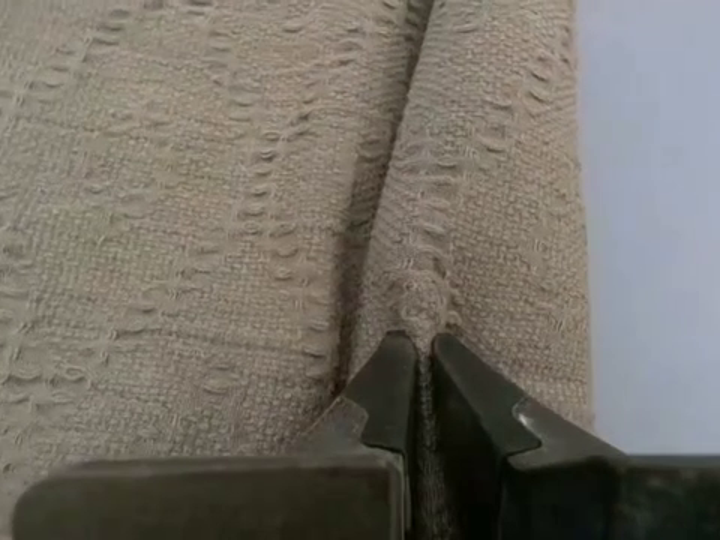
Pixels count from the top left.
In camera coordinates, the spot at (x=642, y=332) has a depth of 13.8 cm.
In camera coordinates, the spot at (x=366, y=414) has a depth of 6.9 cm.
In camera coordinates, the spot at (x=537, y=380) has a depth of 10.2 cm.
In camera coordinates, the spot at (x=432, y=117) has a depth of 12.4 cm.
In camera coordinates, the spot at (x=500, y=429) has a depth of 6.3 cm.
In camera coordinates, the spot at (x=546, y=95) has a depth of 12.6 cm.
